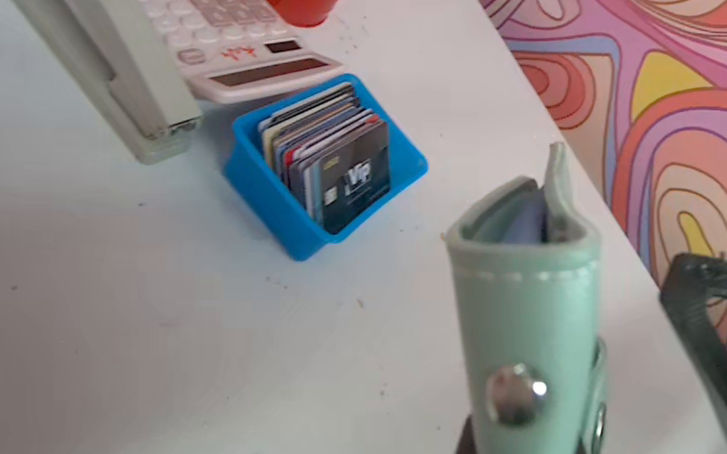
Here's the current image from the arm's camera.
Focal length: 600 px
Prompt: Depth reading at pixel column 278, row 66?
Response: About 44.4 cm.

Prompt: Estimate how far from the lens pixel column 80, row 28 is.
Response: About 38.9 cm.

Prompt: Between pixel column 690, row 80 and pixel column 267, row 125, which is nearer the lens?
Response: Pixel column 267, row 125.

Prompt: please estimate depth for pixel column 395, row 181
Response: About 47.2 cm.

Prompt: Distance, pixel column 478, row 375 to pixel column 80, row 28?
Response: About 38.3 cm.

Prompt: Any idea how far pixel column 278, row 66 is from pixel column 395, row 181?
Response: About 11.7 cm.

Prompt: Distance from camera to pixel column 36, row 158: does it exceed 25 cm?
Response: Yes.

